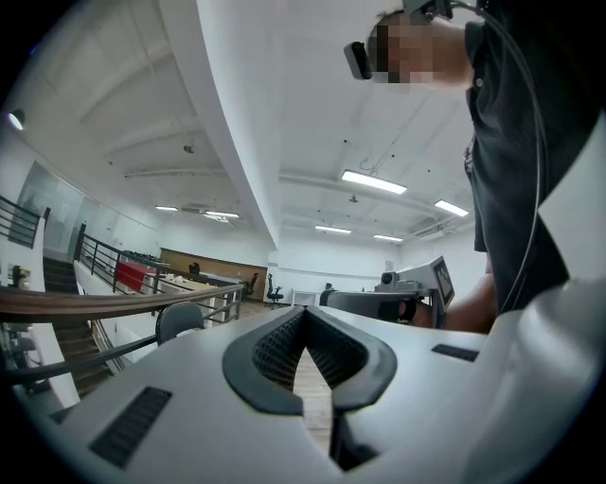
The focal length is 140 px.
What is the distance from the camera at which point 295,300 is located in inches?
211.48

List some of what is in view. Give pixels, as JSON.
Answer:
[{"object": "curved railing", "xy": [94, 302]}]

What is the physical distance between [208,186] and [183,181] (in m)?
0.854

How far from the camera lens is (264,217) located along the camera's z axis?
8.284ft

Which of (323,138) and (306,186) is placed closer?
(323,138)

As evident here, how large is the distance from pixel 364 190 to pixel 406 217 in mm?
2320

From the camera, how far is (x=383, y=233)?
498.6 centimetres

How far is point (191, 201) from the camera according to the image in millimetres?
4501

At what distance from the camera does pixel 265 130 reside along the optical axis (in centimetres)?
164.2

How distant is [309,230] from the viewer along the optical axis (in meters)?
5.880

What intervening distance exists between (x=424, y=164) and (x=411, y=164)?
0.318 metres

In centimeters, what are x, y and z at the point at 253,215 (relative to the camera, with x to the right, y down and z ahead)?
(-85.3, -40.7, 232.6)

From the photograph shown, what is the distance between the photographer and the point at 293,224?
558.0 cm

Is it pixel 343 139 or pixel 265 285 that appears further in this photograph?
pixel 265 285

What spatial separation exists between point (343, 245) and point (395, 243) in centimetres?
274.1

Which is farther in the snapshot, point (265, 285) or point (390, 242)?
point (390, 242)

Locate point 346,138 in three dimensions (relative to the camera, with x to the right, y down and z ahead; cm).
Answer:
(77.8, -185.0, 224.7)

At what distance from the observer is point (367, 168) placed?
286.5cm
